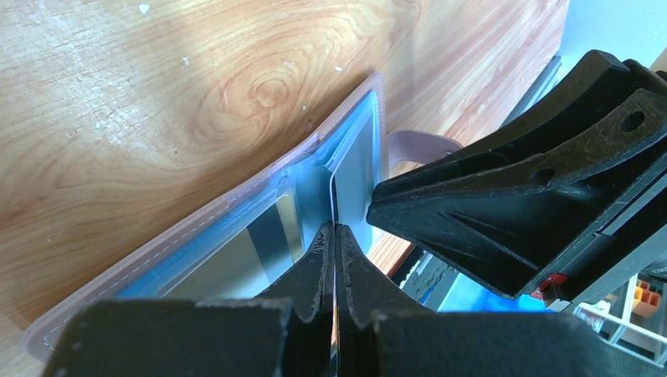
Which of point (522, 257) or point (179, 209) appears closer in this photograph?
point (179, 209)

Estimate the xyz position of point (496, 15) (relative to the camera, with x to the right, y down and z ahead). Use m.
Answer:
(0.130, -0.138, 0.289)

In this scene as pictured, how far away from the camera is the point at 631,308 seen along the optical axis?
3.91 m

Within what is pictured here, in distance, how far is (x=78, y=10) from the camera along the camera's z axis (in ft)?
0.26

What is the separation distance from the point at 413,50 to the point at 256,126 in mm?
114

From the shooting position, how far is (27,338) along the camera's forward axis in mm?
90

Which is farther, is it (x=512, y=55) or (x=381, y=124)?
(x=512, y=55)

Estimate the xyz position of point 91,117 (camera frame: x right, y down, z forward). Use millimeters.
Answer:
(-58, -17, 88)

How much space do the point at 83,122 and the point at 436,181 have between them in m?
0.15

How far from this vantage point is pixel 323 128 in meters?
0.15

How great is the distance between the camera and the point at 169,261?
11.2 centimetres

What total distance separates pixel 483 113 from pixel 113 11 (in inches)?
12.50

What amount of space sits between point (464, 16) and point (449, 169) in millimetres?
126

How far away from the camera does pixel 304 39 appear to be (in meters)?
0.14

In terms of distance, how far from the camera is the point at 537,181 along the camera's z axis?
13.7 cm

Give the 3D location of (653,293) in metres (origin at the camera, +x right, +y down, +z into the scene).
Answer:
(3.508, 1.148, 3.934)

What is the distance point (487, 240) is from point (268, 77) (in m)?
0.12

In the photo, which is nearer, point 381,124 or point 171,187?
point 171,187

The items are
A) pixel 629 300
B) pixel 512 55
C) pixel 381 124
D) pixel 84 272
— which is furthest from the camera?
pixel 629 300

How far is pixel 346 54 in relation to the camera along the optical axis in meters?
0.16

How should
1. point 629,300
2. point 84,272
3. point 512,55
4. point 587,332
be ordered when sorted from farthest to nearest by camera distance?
1. point 629,300
2. point 512,55
3. point 84,272
4. point 587,332

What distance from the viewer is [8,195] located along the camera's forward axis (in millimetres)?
80
